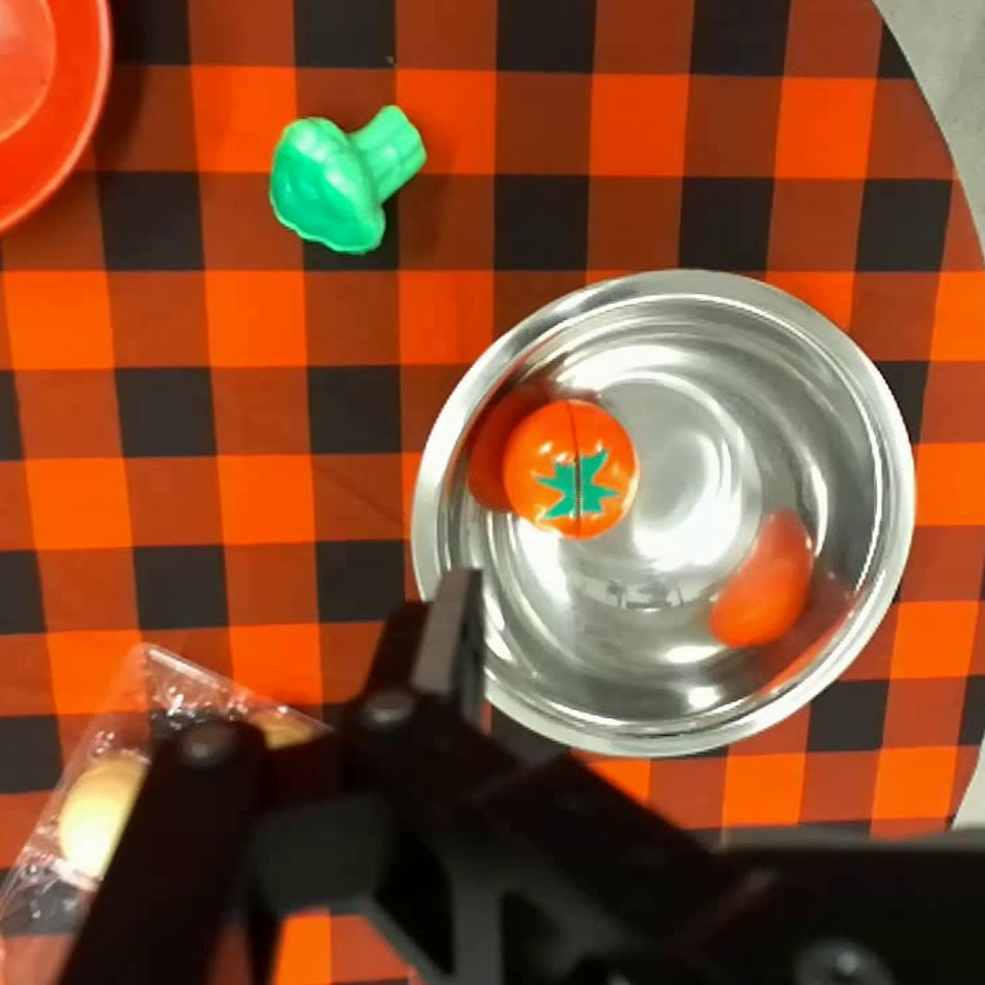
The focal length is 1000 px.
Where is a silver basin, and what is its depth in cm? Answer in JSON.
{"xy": [695, 464], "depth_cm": 46.0}
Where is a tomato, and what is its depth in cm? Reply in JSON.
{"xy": [572, 468], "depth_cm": 42.0}
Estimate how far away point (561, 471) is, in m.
0.42
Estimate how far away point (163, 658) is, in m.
0.46
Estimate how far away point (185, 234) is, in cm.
41.7
